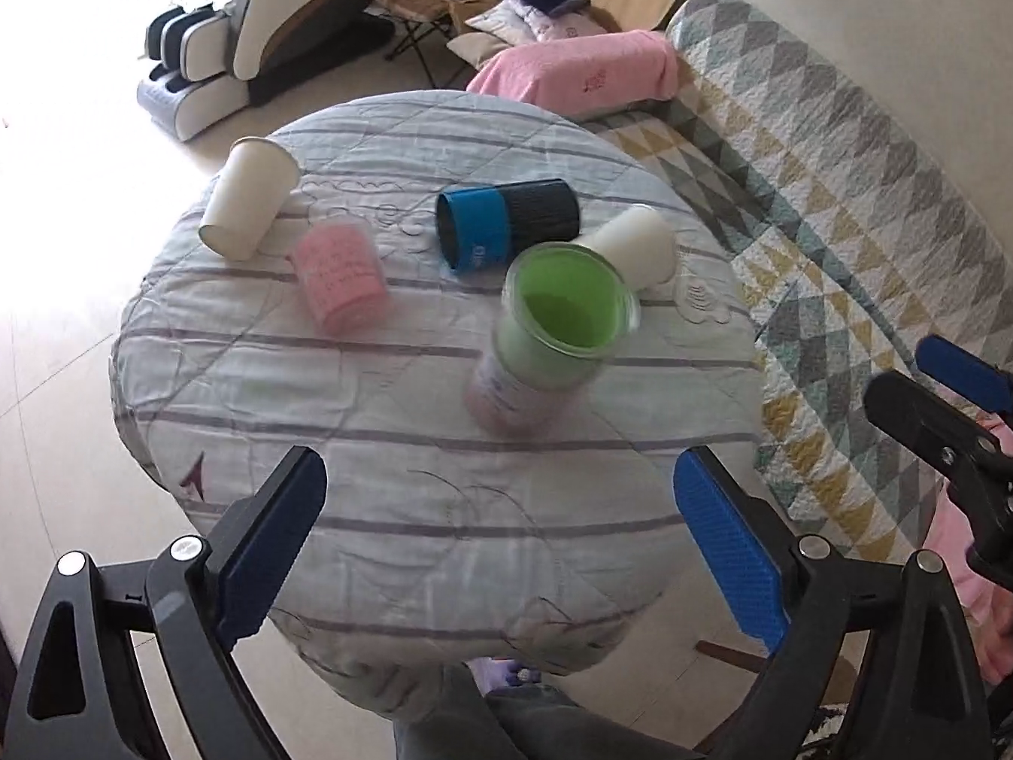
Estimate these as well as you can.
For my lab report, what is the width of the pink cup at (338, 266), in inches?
2.3
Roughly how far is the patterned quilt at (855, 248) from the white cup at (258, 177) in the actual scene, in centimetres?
130.5
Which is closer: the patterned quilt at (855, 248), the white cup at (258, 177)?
white cup
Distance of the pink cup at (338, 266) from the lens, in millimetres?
300
